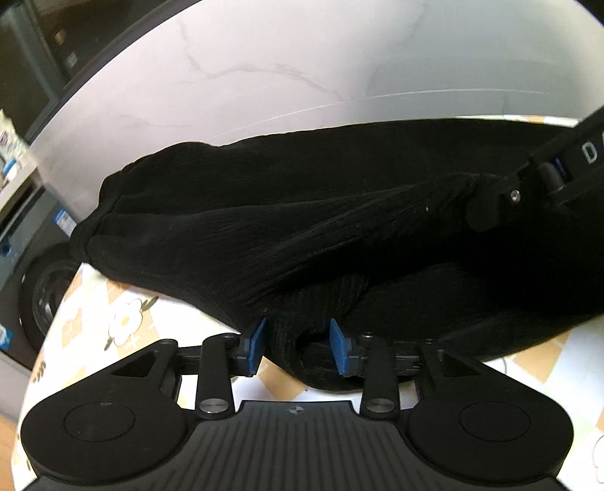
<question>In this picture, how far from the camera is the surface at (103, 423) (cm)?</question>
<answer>About 4.4 cm from the camera.</answer>
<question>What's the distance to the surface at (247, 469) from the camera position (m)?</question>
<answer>0.041 m from the camera.</answer>
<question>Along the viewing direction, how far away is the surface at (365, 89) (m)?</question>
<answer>About 0.404 m from the camera.</answer>
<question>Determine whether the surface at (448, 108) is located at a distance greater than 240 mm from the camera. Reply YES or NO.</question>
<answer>YES.</answer>
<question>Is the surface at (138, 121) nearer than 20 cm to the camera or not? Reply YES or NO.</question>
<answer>NO.</answer>
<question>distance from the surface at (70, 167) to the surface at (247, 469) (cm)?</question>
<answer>My estimate is 95.6 cm.</answer>
